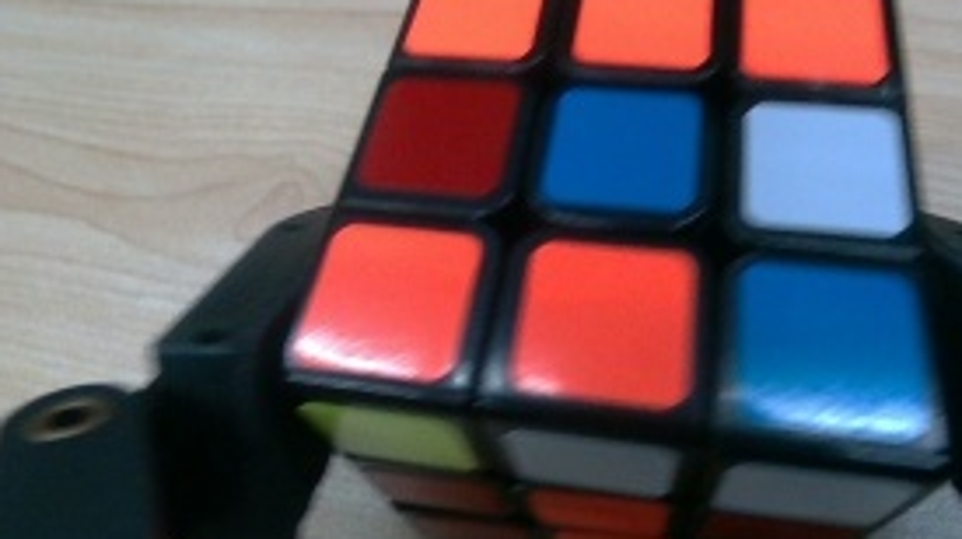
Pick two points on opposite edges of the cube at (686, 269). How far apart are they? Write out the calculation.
Real span ≈ 5.0 cm
Edges: (323, 253), (921, 280)
Apparent span = sqrt((921 - 323)^2 + (280 - 253)^2) = 599 px
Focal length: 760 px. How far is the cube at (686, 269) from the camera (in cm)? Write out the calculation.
Depth = focal length * real span / apparent span = 760 * 5.0 / 599 = 6.3 cm
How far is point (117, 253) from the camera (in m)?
0.14
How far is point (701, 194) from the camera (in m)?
0.07
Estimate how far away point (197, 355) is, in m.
0.06
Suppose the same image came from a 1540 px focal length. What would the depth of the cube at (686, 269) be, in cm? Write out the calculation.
Depth = focal length * real span / apparent span = 1540 * 5.0 / 599 = 12.9 cm
